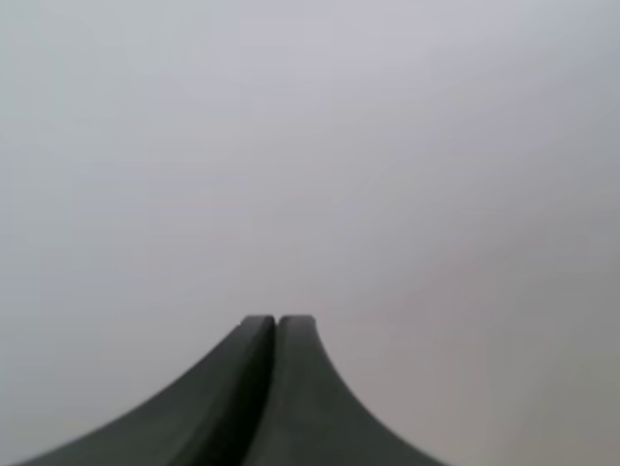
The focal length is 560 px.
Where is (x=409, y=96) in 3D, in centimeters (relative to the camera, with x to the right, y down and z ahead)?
(9.6, -13.1, 52.9)

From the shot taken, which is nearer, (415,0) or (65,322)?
(415,0)

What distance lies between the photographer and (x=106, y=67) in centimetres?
54.0

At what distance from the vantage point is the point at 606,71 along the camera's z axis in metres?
0.519

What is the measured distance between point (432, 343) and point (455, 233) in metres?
0.112

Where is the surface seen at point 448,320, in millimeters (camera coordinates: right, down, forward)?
(138, 87, 557)

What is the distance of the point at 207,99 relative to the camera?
0.540m

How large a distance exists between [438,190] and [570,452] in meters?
0.301

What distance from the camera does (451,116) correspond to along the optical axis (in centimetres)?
53.0

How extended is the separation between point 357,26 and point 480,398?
1.267 ft

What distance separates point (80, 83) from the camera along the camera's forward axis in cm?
54.4

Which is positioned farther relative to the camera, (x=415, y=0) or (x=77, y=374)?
(x=77, y=374)

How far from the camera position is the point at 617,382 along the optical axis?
556 mm

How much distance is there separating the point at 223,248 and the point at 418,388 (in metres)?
0.240

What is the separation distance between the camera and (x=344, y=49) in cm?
52.5

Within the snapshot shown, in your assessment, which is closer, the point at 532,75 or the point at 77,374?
the point at 532,75

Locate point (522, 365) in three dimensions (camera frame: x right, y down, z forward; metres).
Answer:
(0.214, 0.133, 0.559)

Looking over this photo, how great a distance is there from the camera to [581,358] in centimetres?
55.5

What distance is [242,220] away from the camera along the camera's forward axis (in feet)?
1.818

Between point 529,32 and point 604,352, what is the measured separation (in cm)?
32.6

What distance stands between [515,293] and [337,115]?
9.77 inches
